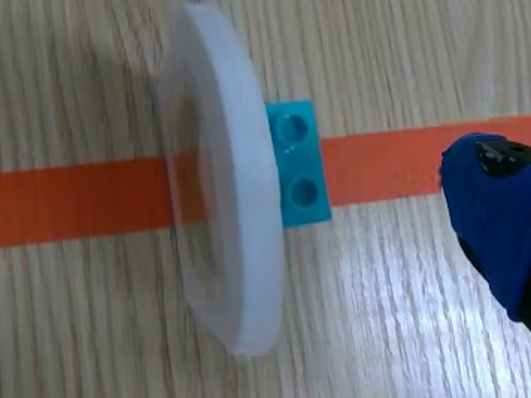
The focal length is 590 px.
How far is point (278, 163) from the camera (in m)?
0.145
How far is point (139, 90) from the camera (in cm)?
16.5
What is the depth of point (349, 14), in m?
0.179
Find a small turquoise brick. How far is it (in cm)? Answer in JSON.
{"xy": [305, 201], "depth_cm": 14.4}
